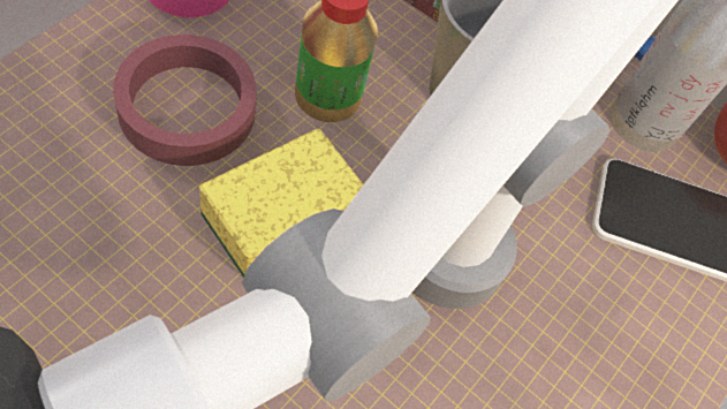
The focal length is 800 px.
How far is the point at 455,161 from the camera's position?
300 mm

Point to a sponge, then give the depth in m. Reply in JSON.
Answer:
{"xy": [275, 195], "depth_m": 0.508}

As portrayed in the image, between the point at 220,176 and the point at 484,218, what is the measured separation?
0.171 m

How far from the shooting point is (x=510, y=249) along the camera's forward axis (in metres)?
0.516

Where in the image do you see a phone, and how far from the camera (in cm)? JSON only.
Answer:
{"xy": [693, 227], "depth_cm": 58.0}

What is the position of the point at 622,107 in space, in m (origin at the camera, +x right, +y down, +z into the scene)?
(0.199, -0.074, 0.610)

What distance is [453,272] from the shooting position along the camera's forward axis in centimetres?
50.1

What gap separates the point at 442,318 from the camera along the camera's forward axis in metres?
0.523

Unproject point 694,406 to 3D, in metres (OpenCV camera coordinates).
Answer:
(0.217, 0.132, 0.518)

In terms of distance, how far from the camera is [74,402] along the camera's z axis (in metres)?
0.295

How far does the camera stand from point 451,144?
299 millimetres

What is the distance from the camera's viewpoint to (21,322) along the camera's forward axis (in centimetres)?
48.1

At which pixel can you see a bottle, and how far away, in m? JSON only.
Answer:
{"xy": [697, 53], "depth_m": 0.530}

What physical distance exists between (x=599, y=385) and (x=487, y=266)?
0.108m

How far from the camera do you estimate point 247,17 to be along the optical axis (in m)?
0.626
